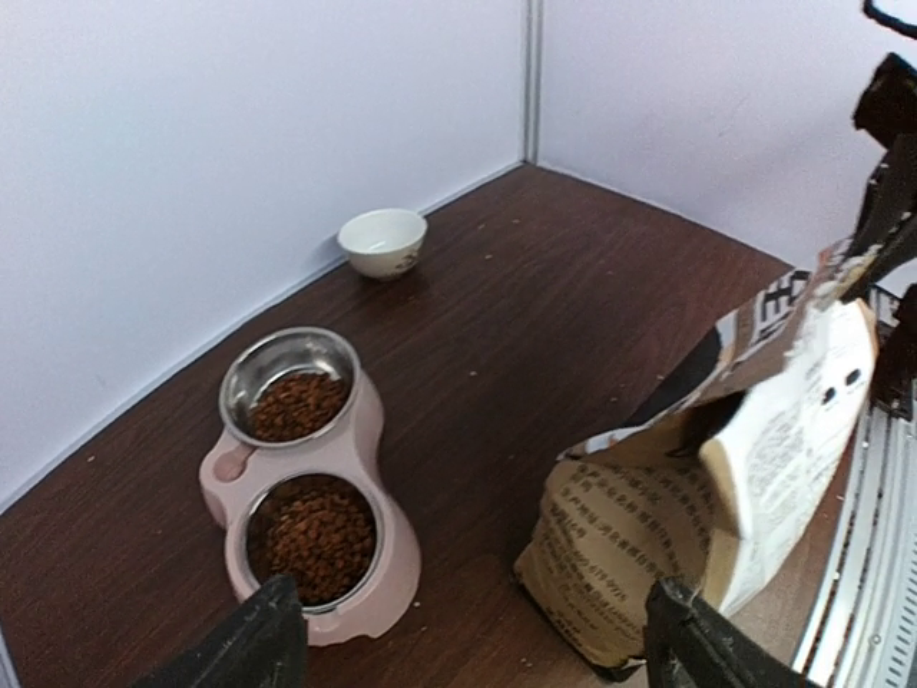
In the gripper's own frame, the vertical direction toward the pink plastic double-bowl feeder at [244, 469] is down.
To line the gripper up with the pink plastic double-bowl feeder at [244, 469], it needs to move 8.0 inches left.
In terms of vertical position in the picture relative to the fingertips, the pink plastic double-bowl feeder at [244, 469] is further up.
